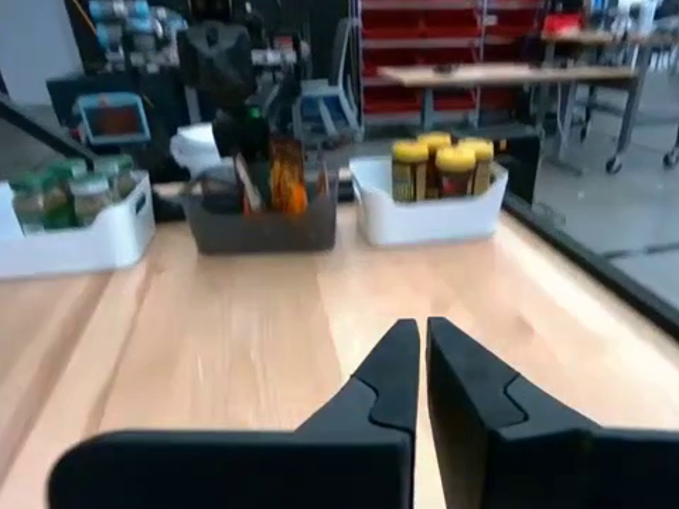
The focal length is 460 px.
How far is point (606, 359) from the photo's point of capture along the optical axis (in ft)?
1.237

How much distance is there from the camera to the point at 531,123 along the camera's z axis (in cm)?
416.4

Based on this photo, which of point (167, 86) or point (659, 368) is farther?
point (167, 86)

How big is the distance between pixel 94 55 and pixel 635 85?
3.895 m

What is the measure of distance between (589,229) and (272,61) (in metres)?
2.568

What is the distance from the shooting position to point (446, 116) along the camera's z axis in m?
4.210

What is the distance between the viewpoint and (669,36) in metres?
3.161

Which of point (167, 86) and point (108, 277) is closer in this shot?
point (108, 277)

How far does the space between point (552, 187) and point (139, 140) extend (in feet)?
8.917

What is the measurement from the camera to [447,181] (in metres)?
0.569

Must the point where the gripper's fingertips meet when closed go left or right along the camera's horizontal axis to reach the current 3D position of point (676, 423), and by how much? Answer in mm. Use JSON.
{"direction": "right", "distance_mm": 226}

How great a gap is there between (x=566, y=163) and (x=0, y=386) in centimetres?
392.1

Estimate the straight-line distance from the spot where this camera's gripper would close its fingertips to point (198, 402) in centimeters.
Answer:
30.9

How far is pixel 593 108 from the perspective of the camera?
382.9 cm

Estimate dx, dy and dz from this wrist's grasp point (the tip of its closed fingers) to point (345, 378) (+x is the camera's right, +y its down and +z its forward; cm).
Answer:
(-1.3, 8.4, 27.5)

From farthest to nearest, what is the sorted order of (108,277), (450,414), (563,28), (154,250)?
(563,28)
(154,250)
(108,277)
(450,414)

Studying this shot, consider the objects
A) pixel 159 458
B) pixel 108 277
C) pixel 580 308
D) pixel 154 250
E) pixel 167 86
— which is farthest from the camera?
pixel 167 86

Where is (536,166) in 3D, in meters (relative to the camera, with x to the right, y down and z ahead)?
(1.189, -0.532, 2.676)

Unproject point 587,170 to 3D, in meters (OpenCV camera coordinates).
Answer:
(2.001, -0.678, 3.542)

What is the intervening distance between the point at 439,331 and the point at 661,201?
3.557 metres

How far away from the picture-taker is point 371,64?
4084mm

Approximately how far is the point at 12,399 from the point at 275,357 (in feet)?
0.686

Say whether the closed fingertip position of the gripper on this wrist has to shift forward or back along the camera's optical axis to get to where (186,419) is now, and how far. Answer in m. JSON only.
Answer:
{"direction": "forward", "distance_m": 0.247}

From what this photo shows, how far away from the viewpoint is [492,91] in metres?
4.176

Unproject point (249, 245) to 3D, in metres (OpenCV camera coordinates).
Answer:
(-0.111, -0.011, 0.588)

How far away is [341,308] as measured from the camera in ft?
1.562

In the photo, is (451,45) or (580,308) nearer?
(580,308)
